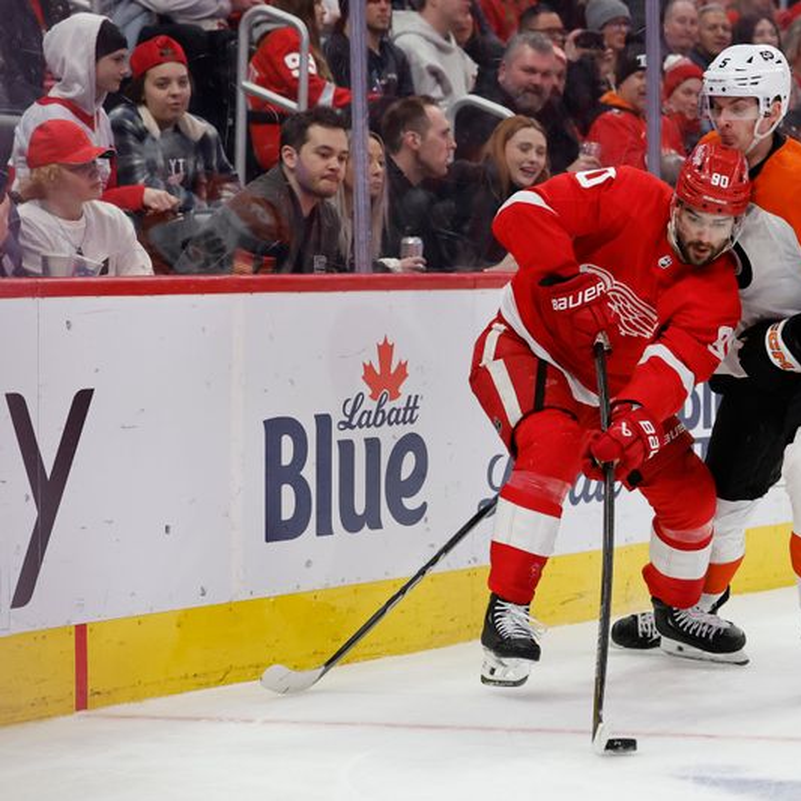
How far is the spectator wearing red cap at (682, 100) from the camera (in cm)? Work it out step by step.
Edges: (683, 58), (681, 155)
Physical size ≈ 28.4 cm
Size in the image = √((683 − 681)² + (155 − 58)²) = 97 px
Focal length ≈ 3750 px
Depth = focal length × physical size / size in the image = 3750 × 28.4 / 97 = 1097.9 cm
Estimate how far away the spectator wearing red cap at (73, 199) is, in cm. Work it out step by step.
Edges: (72, 120), (72, 276)
Physical size ≈ 32.3 cm
Size in the image = 276 − 120 = 156 px
Depth = focal length × physical size / size in the image = 3750 × 32.3 / 156 = 776.4 cm
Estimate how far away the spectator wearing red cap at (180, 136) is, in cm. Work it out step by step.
Edges: (141, 42), (207, 207)
Physical size ≈ 39.1 cm
Size in the image = √((207 − 141)² + (207 − 42)²) = 178 px
Depth = focal length × physical size / size in the image = 3750 × 39.1 / 178 = 823.7 cm
